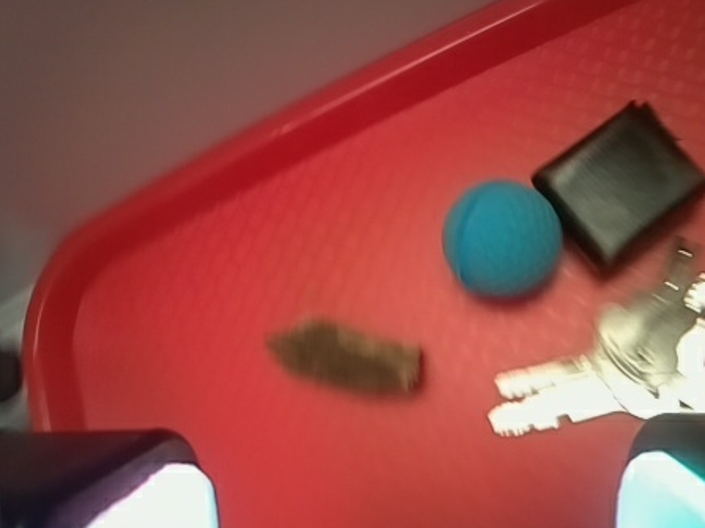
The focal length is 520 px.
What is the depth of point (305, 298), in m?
0.216
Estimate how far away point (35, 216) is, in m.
0.225
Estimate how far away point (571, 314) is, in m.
0.189
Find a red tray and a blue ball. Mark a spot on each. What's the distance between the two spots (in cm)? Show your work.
Red tray: pixel (385, 522), depth ≈ 19.1 cm
Blue ball: pixel (502, 230), depth ≈ 17.1 cm
Difference across the image ≈ 11.3 cm
Depth difference = 19.1 − 17.1 = 2.0 cm
Straight-line distance = √(difference across the image² + depth difference²) = √(11.3² + 2.0²) = 11.5 cm
